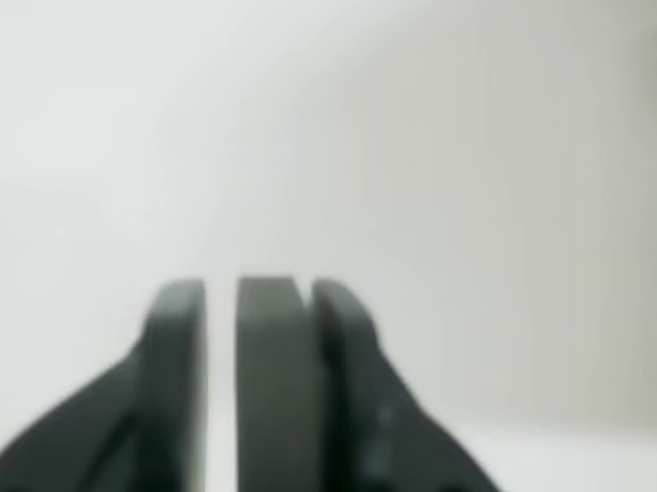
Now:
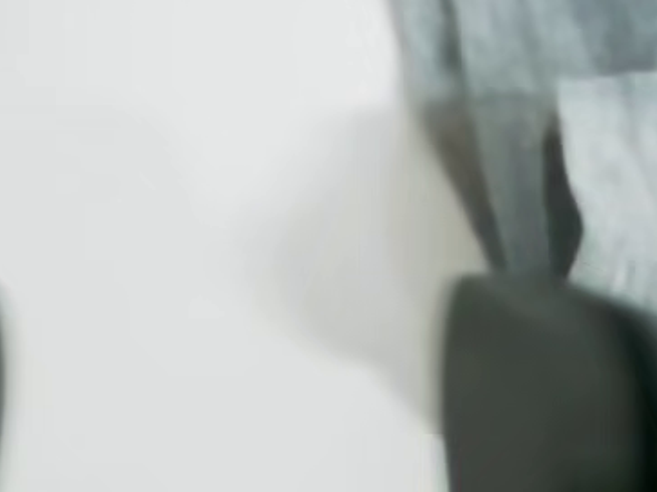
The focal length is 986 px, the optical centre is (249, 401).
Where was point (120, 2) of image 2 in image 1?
out of view
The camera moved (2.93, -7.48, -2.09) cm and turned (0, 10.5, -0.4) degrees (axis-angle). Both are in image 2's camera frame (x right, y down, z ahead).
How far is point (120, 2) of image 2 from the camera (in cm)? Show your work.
In image 1: out of view, so can't triangulate
Depth ≈ 21.1 cm
